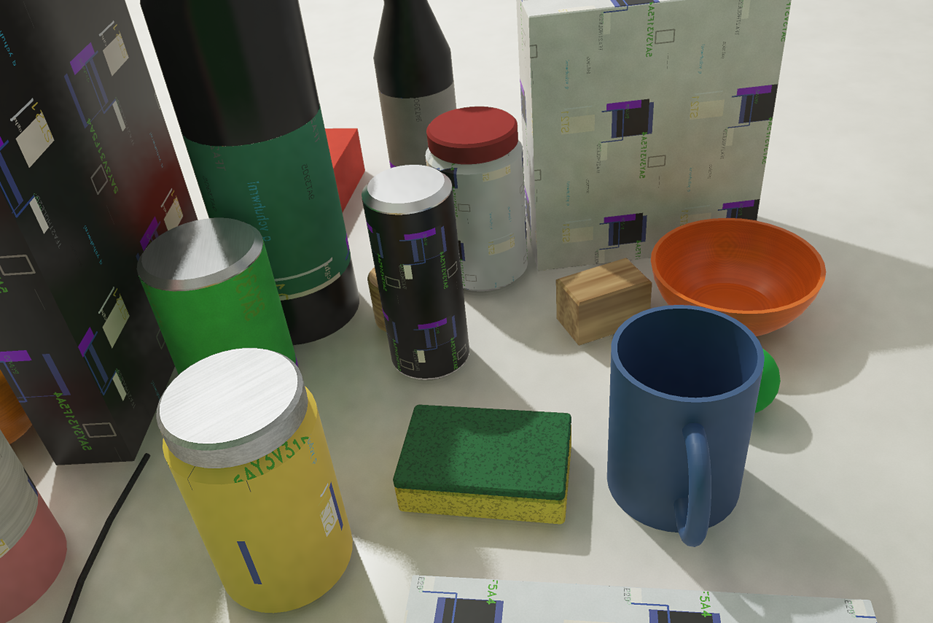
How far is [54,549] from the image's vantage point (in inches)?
17.19

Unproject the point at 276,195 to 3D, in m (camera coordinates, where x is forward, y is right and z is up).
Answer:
(0.507, -0.118, 0.072)

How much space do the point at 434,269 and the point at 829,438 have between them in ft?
0.813

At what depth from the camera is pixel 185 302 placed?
46.1cm

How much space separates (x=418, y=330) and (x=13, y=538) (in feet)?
0.794

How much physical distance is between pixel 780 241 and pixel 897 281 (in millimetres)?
92

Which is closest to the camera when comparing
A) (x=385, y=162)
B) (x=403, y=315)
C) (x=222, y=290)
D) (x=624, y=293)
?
(x=222, y=290)

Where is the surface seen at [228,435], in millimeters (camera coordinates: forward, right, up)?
(338, -99, -52)

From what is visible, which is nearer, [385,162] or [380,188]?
[380,188]

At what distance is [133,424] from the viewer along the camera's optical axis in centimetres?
50.1

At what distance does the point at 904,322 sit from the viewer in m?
0.542

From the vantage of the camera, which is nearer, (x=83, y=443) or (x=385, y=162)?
(x=83, y=443)

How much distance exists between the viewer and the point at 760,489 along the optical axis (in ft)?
1.460

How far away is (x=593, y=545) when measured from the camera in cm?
42.6

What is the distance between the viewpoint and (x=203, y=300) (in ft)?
1.513

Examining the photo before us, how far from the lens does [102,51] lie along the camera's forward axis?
1.614 feet

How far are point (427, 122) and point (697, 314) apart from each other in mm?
295
